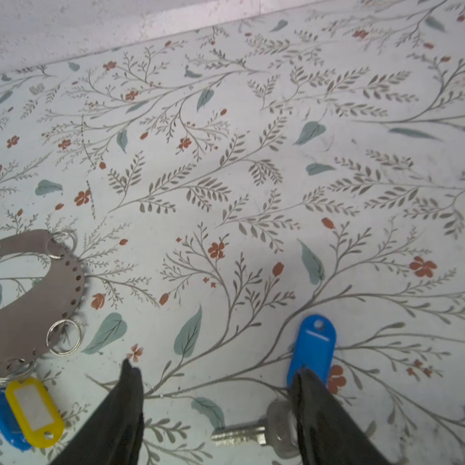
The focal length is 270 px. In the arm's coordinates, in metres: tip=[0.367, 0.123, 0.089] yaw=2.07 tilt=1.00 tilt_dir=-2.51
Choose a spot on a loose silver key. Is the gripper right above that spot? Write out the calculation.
Loose silver key: at (240, 433)
Spot straight below the gripper: (244, 388)
Error right in the image ≈ -0.003 m
Error up in the image ≈ -0.021 m
Image right, in the arm's axes = (cos(yaw), sin(yaw)) = (cos(2.07), sin(2.07)) = (-0.479, 0.878)
Image up, in the arm's axes = (-sin(yaw), cos(yaw)) = (-0.878, -0.479)
Move = error right × image right + error up × image up = -0.003 × (-0.479, 0.878) + (-0.021) × (-0.878, -0.479) = (0.020, 0.007) m
Goal = tip + move = (0.367, 0.123) + (0.020, 0.007) = (0.387, 0.130) m
Length of the move = √(0.020² + 0.007²) = 0.021 m
Lined up (within 0.02 m)? 0.021 ≥ 0.02, so no
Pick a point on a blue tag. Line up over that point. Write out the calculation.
Blue tag: at (312, 343)
Spot straight below the gripper: (244, 388)
Error right in the image ≈ 0.043 m
Error up in the image ≈ 0.022 m
Image right, in the arm's axes = (cos(yaw), sin(yaw)) = (cos(2.07), sin(2.07)) = (-0.479, 0.878)
Image up, in the arm's axes = (-sin(yaw), cos(yaw)) = (-0.878, -0.479)
Move = error right × image right + error up × image up = 0.043 × (-0.479, 0.878) + 0.022 × (-0.878, -0.479) = (-0.040, 0.027) m
Goal = tip + move = (0.367, 0.123) + (-0.040, 0.027) = (0.327, 0.150) m
Length of the move = √((-0.040)² + 0.027²) = 0.048 m
Lined up before the move (within 0.02 m)? 0.048 ≥ 0.02, so no
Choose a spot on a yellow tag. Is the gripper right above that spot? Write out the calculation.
Yellow tag: at (33, 410)
Spot straight below the gripper: (244, 388)
Error right in the image ≈ -0.132 m
Error up in the image ≈ -0.010 m
Image right, in the arm's axes = (cos(yaw), sin(yaw)) = (cos(2.07), sin(2.07)) = (-0.479, 0.878)
Image up, in the arm's axes = (-sin(yaw), cos(yaw)) = (-0.878, -0.479)
Move = error right × image right + error up × image up = -0.132 × (-0.479, 0.878) + (-0.010) × (-0.878, -0.479) = (0.072, -0.111) m
Goal = tip + move = (0.367, 0.123) + (0.072, -0.111) = (0.439, 0.012) m
Length of the move = √(0.072² + (-0.111)²) = 0.132 m
Lined up (within 0.02 m)? 0.132 ≥ 0.02, so no
